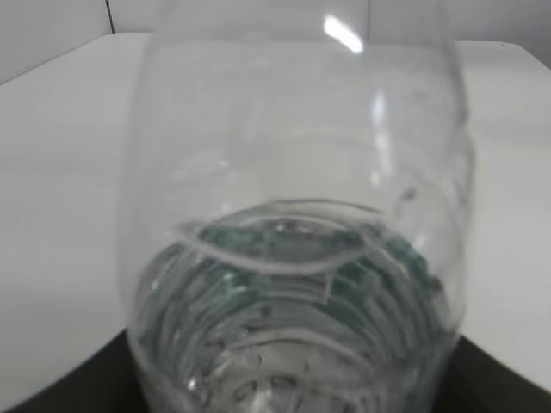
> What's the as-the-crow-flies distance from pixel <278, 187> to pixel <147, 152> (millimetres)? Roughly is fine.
102 mm.
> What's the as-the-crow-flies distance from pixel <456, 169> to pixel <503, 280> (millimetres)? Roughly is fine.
98 mm.
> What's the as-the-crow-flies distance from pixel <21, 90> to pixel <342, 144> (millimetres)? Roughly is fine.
310 mm.
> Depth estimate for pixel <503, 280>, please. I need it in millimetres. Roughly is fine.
213 mm.
